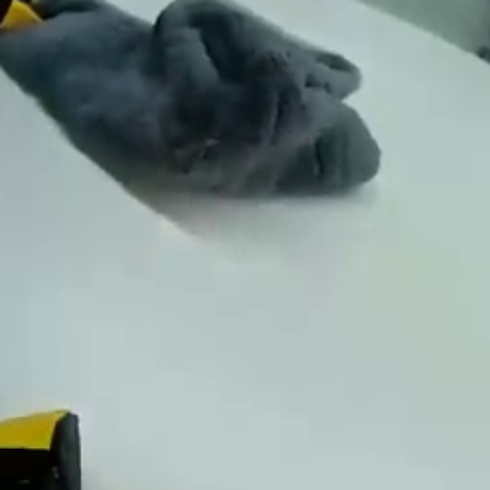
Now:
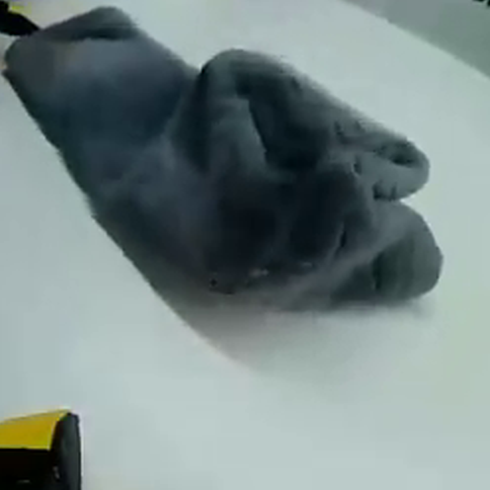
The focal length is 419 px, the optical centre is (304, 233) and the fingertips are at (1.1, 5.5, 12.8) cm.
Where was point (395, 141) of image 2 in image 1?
[331, 56]
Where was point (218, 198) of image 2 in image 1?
[176, 103]
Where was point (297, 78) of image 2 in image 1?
[241, 12]
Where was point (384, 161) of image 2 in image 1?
[316, 65]
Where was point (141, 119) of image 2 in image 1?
[108, 63]
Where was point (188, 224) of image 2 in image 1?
[152, 127]
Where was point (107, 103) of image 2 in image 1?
[76, 57]
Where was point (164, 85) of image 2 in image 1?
[126, 37]
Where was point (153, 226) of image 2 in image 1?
[120, 134]
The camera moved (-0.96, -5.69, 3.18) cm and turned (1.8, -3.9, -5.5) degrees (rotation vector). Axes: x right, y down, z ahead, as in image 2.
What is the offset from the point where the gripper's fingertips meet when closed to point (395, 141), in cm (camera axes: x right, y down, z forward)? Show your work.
Same point in image 1: (331, 56)
Lens distortion: too large to triangulate
Estimated depth ≈ 24.9 cm
Right of the camera ≈ 5.6 cm
Down from the camera ≈ -5.6 cm
Offset = (right, down, depth) - fingertips = (5.6, -5.6, 24.9) - (1.1, 5.5, 12.8) = (4.5, -11.1, 12.1) cm
If I closed now, would that point be between the fingertips? no
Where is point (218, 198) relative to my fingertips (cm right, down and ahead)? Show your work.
Same point in image 1: (176, 103)
Lens distortion: too large to triangulate
Estimated depth ≈ 20.3 cm
Right of the camera = (x - centre x) · depth / focal length = (218 - 304) · 20.3 / 419 = -4.2 cm
Down from the camera = (y - centre y) · depth / focal length = (198 - 233) · 20.3 / 419 = -1.7 cm
Offset = (right, down, depth) - fingertips = (-4.2, -1.7, 20.3) - (1.1, 5.5, 12.8) = (-5.3, -7.2, 7.5) cm
If I closed now, would that point be between the fingertips? no
